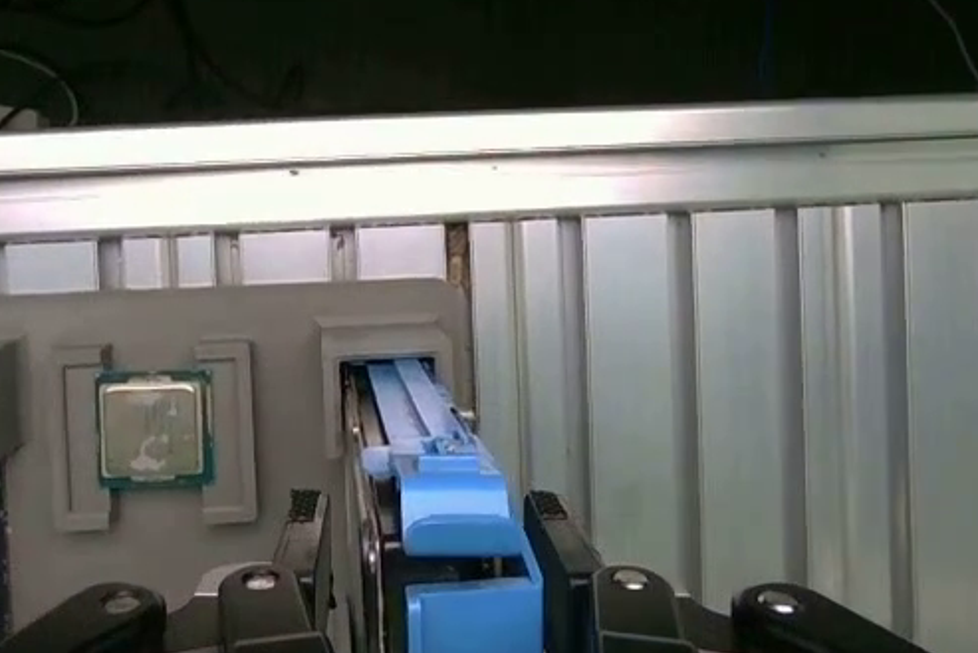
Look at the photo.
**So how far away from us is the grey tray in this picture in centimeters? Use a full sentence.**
Measured from the camera, the grey tray is 26.3 cm away.

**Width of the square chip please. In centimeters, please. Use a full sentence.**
A gripper closing on the square chip needs an opening of about 3.6 cm.

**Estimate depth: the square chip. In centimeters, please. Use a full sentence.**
Seen from the camera, the square chip lies at a depth of 24.9 cm.

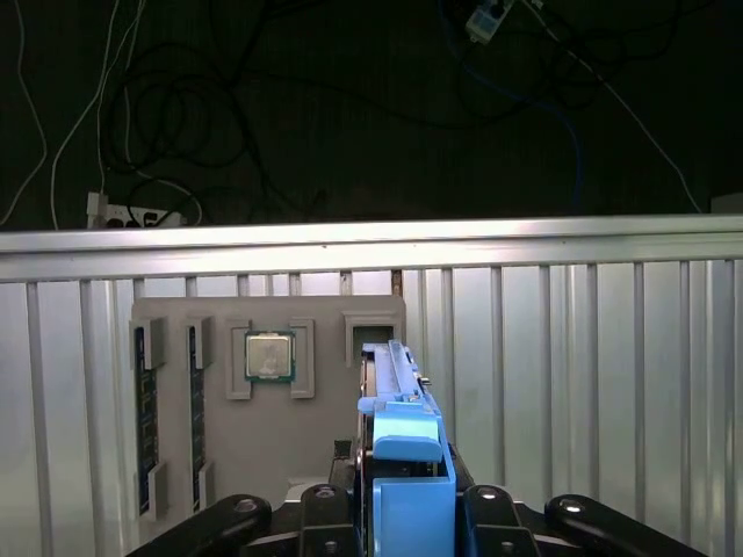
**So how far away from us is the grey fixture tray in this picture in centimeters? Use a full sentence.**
Measured from the camera, the grey fixture tray is 34.3 cm away.

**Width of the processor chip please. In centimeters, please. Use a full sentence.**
A gripper closing on the processor chip needs an opening of about 3.6 cm.

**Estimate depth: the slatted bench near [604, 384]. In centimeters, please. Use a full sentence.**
Seen from the camera, the slatted bench lies at a depth of 37.8 cm.

